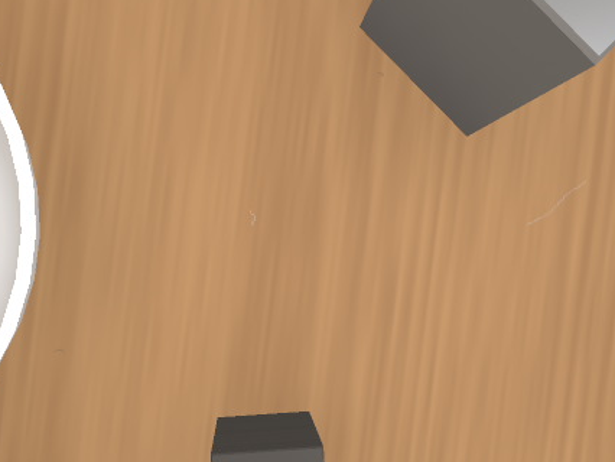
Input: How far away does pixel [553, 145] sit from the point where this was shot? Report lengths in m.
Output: 0.153
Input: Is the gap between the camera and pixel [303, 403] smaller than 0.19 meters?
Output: yes
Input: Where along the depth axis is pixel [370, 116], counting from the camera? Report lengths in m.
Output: 0.147
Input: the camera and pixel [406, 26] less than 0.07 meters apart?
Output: no
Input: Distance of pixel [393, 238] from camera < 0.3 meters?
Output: yes
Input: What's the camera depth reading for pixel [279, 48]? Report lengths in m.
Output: 0.144
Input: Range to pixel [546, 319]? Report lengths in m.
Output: 0.150
